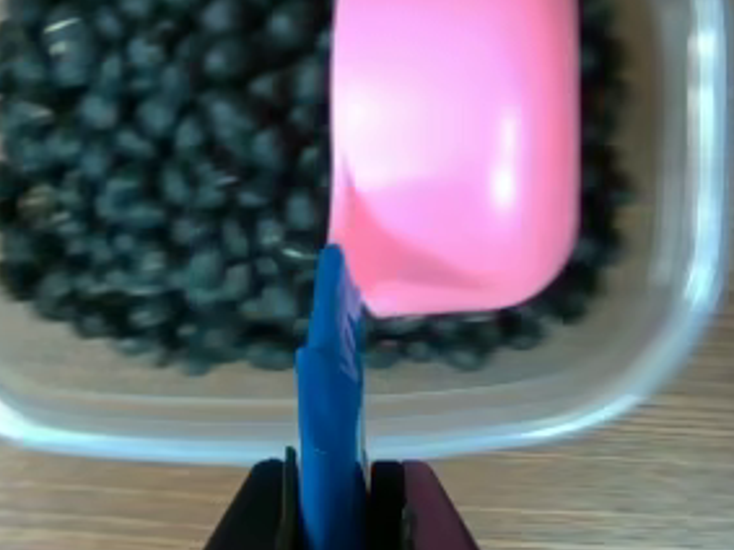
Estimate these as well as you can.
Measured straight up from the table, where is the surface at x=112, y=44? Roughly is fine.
0.05 m.
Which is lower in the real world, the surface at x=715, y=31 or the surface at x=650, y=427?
The surface at x=650, y=427.
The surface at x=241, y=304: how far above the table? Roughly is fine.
0.05 m.
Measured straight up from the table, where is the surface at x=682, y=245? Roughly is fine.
0.07 m.
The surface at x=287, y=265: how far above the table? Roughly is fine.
0.05 m.
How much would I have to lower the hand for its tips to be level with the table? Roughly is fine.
0.13 m.
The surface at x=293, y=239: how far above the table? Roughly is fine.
0.06 m.
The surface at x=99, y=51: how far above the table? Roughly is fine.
0.05 m.
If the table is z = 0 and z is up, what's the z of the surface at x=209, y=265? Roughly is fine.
0.06 m.
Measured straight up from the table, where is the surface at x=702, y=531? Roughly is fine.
0.00 m.
